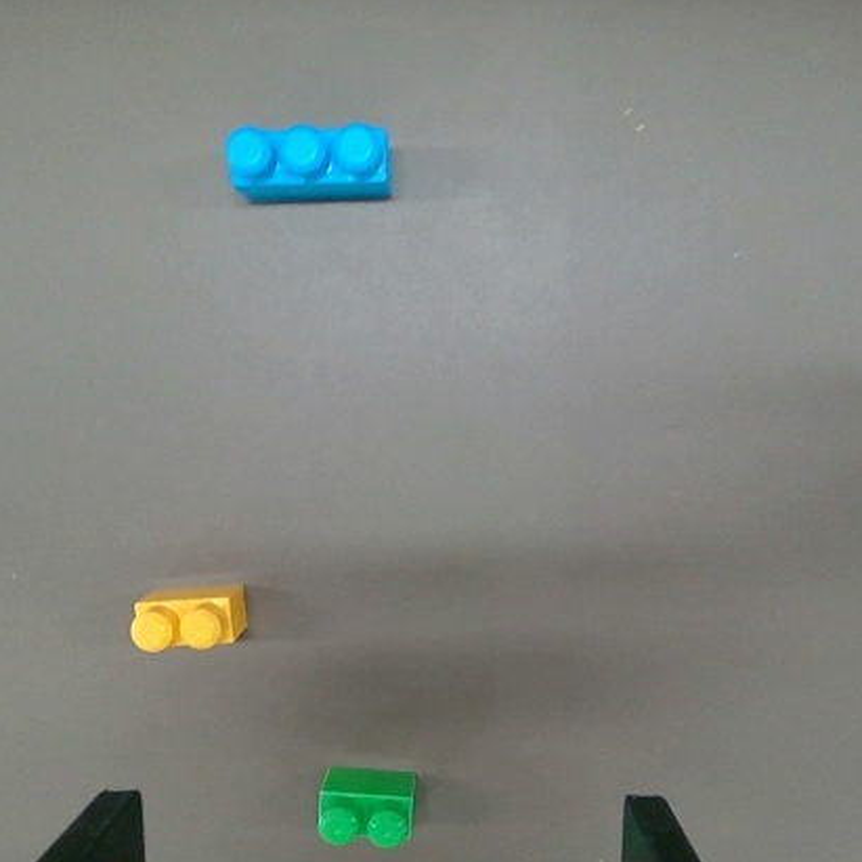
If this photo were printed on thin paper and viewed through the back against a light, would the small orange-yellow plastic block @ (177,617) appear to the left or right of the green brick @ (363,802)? right
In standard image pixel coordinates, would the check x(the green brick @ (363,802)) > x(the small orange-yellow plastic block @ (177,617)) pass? yes
